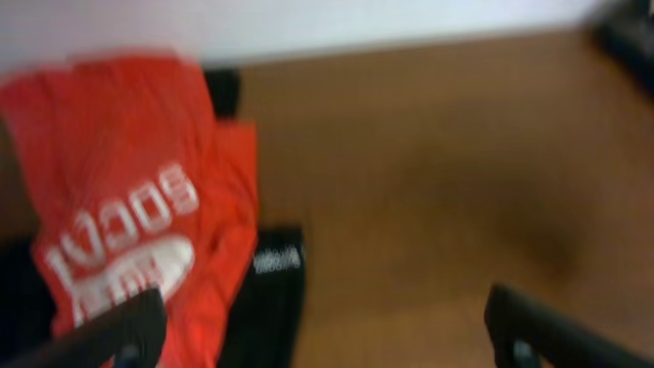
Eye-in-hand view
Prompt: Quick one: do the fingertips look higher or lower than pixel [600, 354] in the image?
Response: In the image, the fingertips appear higher than pixel [600, 354].

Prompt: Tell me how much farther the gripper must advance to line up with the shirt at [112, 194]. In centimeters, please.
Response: It's 25.0 cm.

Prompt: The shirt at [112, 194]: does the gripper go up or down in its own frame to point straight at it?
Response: Move the gripper down.

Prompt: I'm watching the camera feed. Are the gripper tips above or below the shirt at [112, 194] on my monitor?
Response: The gripper tips appear below the shirt at [112, 194] in the photo.

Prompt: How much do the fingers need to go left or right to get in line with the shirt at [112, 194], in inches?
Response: Roughly 9.3 in left for the shirt at [112, 194].

